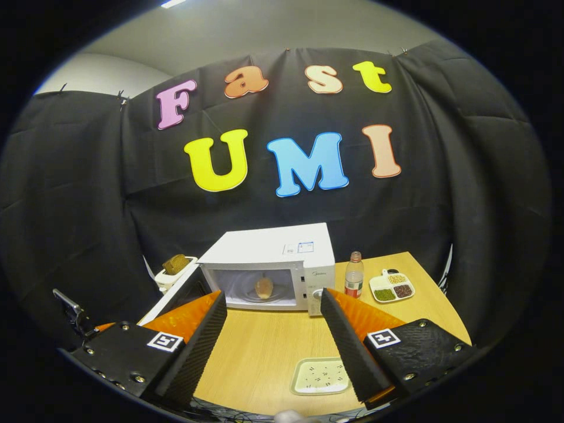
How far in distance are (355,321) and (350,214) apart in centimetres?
82.7

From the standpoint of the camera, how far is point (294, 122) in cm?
78.4

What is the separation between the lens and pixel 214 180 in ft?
2.780

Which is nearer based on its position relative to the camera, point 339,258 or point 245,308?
point 245,308

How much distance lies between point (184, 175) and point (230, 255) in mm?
579

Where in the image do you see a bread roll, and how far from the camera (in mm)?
(264,287), 615 mm

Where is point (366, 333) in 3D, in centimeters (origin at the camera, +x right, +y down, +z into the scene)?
(4.8, 7.5, 7.4)

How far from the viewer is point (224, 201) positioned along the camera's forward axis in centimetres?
88.7

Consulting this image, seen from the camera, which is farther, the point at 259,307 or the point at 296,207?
the point at 296,207

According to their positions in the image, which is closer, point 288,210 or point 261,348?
point 261,348

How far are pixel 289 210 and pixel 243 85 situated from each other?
0.767m

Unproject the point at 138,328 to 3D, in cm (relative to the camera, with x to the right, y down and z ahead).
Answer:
(-7.6, 7.1, 5.8)

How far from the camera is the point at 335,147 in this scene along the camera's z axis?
802 mm

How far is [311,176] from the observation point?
843mm

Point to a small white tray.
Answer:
(320, 376)

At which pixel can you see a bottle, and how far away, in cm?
(353, 282), 51.6 cm

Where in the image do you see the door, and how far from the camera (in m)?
[179,288], 0.395 m

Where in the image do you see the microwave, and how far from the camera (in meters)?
(276,252), 0.527 meters

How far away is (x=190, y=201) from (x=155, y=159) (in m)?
0.349

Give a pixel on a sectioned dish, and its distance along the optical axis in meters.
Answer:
(392, 286), 0.553 meters

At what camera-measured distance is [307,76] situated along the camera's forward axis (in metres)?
0.711

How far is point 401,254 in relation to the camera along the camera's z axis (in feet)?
2.463

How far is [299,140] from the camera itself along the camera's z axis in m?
0.804
